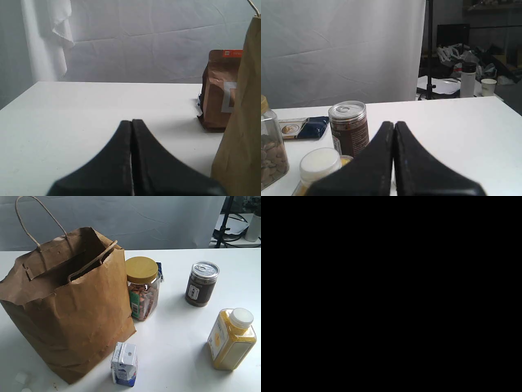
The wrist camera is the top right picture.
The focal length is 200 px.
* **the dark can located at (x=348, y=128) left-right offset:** Left by 3.1 inches.
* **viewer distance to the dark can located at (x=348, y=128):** 14.9 inches.
